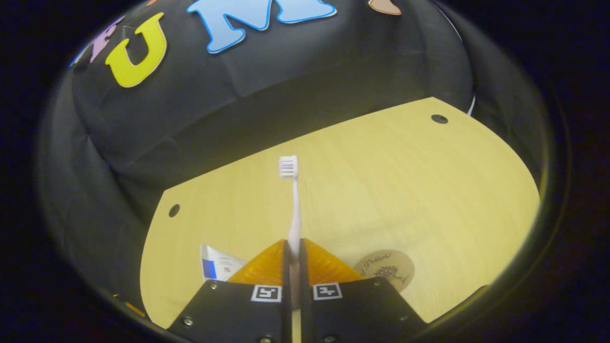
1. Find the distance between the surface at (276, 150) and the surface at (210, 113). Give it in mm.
214 mm
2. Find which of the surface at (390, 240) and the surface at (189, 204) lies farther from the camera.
the surface at (189, 204)
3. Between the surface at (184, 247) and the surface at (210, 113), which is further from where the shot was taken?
the surface at (210, 113)
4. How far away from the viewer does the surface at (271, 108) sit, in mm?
413 mm
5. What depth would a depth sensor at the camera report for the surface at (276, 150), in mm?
451 mm
